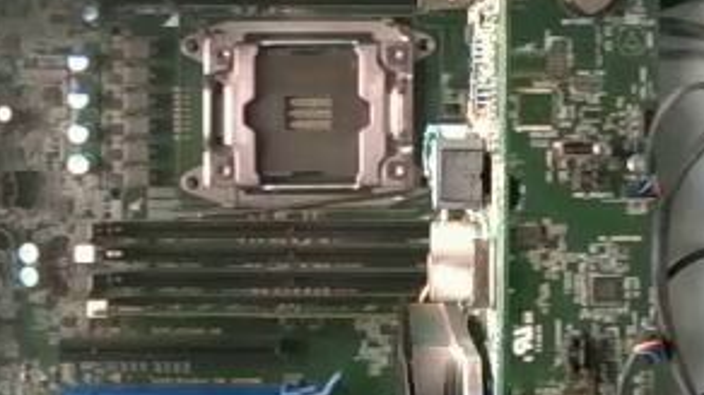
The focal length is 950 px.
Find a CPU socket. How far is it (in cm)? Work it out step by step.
Pixel: (309, 99)
Opposite edges: (203, 113), (411, 113)
Size in pixels = 411 - 203 = 208 px
Actual size ≈ 8.4 cm
Depth = focal length * actual size / size in pixels = 950 * 8.4 / 208 = 38.4 cm
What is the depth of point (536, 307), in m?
0.390
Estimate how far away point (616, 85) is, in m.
0.389
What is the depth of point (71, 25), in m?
0.387
